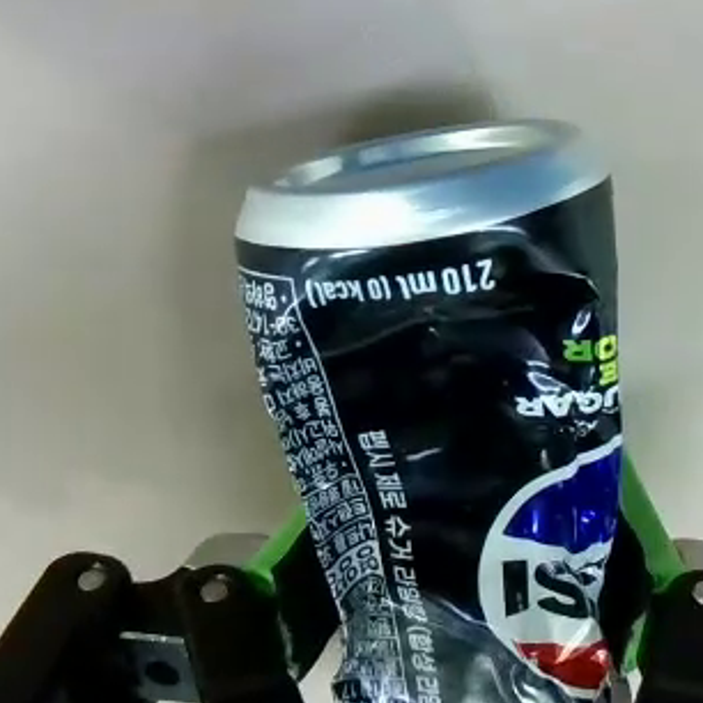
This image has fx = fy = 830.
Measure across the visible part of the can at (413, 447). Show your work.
Actual size ≈ 4.4 cm
Endpoints: (288, 458), (620, 431)
Apparent size = √((620 - 288)² + (458 - 431)²) = 333 px
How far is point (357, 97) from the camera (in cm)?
13.1
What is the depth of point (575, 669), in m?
0.11
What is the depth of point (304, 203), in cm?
9.9
